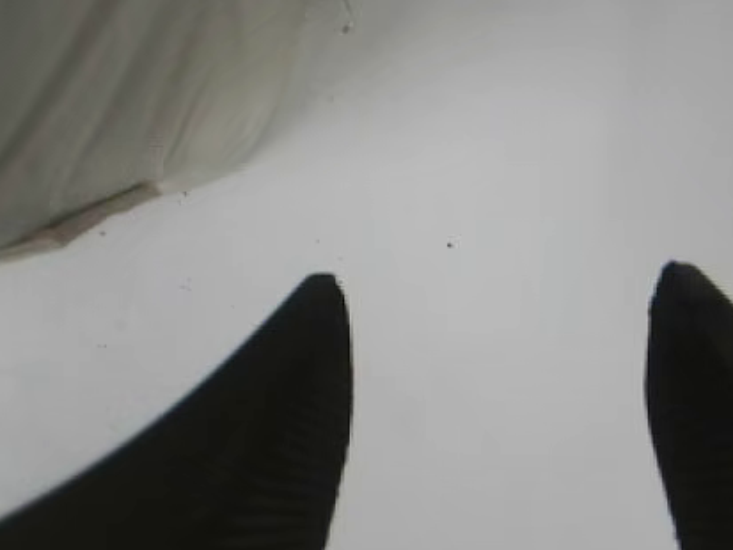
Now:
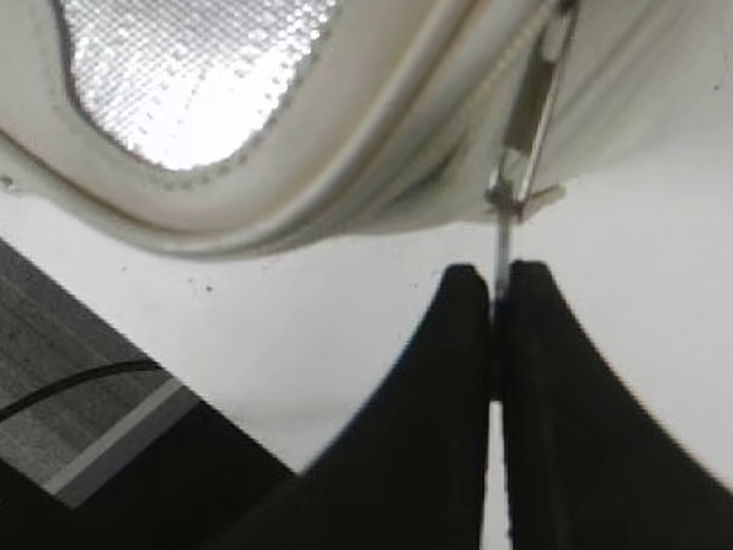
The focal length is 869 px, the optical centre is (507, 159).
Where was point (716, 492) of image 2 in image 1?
on the gripper
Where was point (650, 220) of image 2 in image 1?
[309, 206]
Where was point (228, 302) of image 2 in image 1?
out of view
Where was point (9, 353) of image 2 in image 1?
out of view
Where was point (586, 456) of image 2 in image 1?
on the gripper
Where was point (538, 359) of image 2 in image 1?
on the gripper
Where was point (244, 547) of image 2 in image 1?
on the gripper
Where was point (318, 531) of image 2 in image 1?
on the gripper
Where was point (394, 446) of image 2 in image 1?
on the gripper
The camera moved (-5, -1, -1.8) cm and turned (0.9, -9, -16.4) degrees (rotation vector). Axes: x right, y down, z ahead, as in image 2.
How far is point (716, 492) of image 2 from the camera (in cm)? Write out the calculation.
Same point in image 1: it moves with the camera, so can't triangulate
Depth: about 7.0 cm
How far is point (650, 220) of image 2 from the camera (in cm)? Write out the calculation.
Same point in image 1: (309, 206)
Lens distortion: small
Without the rotation = (309, 206) rotated by (-0.9, 9, 16.4) degrees = (440, 181)
Shift in x = 440 - 650 = -210 px
Pixels from centre = 440 - 507 = -67 px
Depth = (focal length * move right - pixels from centre * move ahead) / shift = (869 * (-5) - (-67) * (-1.8)) / (-210) = (-4345 - 120.6) / (-210) = -4465.6 / (-210) = 21.3 cm
